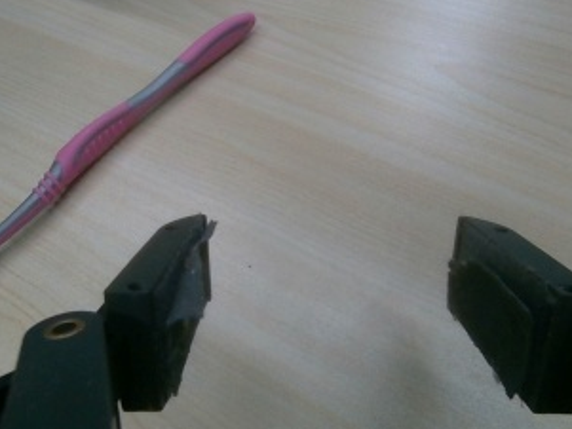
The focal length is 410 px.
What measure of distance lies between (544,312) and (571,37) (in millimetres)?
199

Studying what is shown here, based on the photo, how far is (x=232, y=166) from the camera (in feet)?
0.549

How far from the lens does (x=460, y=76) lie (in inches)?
7.43

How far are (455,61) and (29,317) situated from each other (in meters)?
0.206

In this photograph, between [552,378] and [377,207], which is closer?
[552,378]

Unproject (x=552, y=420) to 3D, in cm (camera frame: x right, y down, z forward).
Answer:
(7.5, 5.8, 11.4)

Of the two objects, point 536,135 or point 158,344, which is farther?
point 536,135

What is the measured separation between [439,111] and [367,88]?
0.110 feet

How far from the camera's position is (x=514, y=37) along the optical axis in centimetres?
20.3

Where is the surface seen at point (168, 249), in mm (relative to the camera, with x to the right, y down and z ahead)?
(-22, 7, 78)

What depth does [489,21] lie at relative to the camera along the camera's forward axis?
0.690 ft

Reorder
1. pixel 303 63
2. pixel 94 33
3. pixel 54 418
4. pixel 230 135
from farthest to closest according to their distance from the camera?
pixel 94 33
pixel 303 63
pixel 230 135
pixel 54 418

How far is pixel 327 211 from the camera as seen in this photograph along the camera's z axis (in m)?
0.154

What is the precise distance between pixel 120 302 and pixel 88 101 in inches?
6.20

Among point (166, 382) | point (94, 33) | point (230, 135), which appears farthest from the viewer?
point (94, 33)

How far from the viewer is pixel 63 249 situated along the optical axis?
150 mm

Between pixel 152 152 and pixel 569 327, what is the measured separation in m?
0.154

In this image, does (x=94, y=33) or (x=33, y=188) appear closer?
(x=33, y=188)

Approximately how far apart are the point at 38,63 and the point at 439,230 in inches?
8.08

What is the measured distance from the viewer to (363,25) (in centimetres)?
21.3

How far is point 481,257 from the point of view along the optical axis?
8.3cm

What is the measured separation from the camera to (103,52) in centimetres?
20.9

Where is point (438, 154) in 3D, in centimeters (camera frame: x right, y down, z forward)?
(6.1, -2.4, 16.5)
